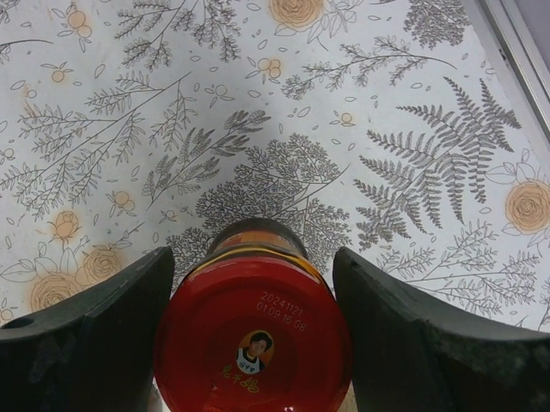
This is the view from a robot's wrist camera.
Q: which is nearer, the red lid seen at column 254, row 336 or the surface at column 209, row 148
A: The red lid seen at column 254, row 336
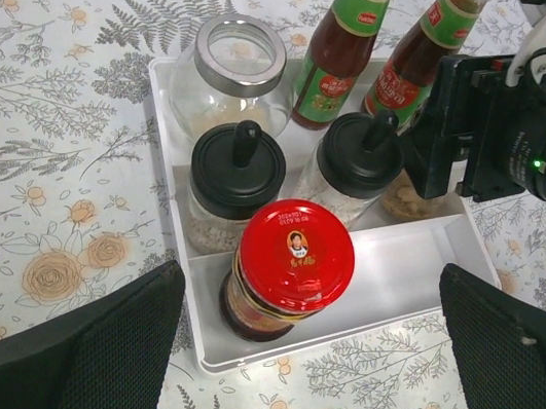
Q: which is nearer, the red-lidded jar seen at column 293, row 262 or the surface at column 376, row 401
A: The red-lidded jar seen at column 293, row 262
